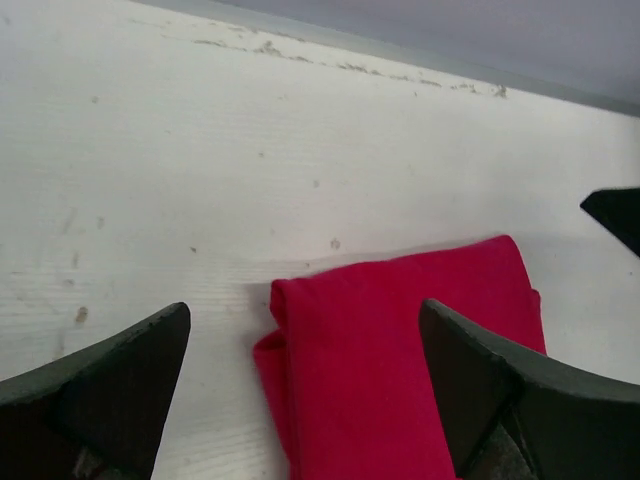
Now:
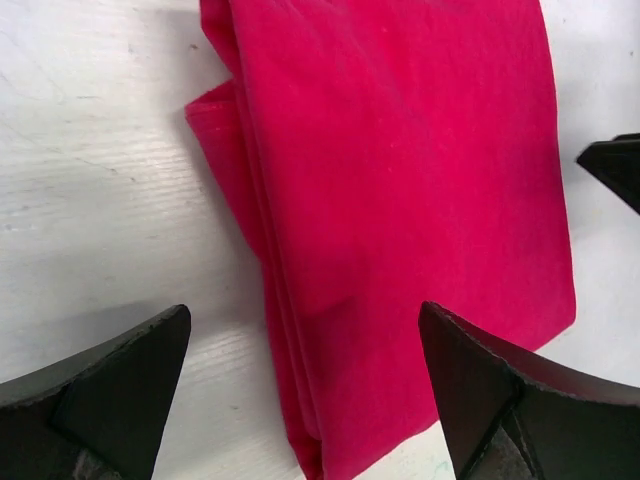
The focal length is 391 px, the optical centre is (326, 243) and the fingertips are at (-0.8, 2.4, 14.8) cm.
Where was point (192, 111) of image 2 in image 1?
[255, 347]
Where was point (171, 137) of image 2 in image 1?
[239, 360]
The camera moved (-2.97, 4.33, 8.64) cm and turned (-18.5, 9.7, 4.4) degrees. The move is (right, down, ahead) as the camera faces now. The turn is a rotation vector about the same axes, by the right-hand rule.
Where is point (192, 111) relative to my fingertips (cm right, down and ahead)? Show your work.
In image 1: (255, 347)
Lens distortion: small
Corrected for the turn = (255, 347) rotated by (18.5, -9.7, -4.4) degrees = (191, 228)
Shift in y = 228 - 111 = 117 px
Pixels from centre = 228 - 243 = -15 px
Depth = (focal length * move down - pixels from centre * move ahead) / shift = (391 * 4.33 - (-15) * 8.64) / 117 = (1693.03 - (-129.6)) / 117 = 1822.63 / 117 = 15.6 cm
Right of the camera = (x - centre x) * depth / focal length = (192 - 326) * 15.6 / 391 = -5.3 cm
Down from the camera = (y - centre y) * depth / focal length = (111 - 243) * 15.6 / 391 = -5.3 cm
Offset = (right, down, depth) - fingertips = (-5.3, -5.3, 15.6) - (-0.8, 2.4, 14.8) = (-4.5, -7.7, 0.8) cm
Between the fingers? no
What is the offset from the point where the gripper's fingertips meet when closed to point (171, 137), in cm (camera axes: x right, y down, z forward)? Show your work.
In image 1: (239, 360)
Lens distortion: small
Corrected for the turn = (239, 360) rotated by (18.5, -9.7, -4.4) degrees = (176, 242)
Shift in y = 242 - 137 = 105 px
Pixels from centre = 242 - 243 = -1 px
Depth = (focal length * move down - pixels from centre * move ahead) / shift = (391 * 4.33 - (-1) * 8.64) / 105 = (1693.03 - (-8.64)) / 105 = 1701.67 / 105 = 16.2 cm
Right of the camera = (x - centre x) * depth / focal length = (171 - 326) * 16.2 / 391 = -6.4 cm
Down from the camera = (y - centre y) * depth / focal length = (137 - 243) * 16.2 / 391 = -4.4 cm
Offset = (right, down, depth) - fingertips = (-6.4, -4.4, 16.2) - (-0.8, 2.4, 14.8) = (-5.6, -6.8, 1.4) cm
Between the fingers? no
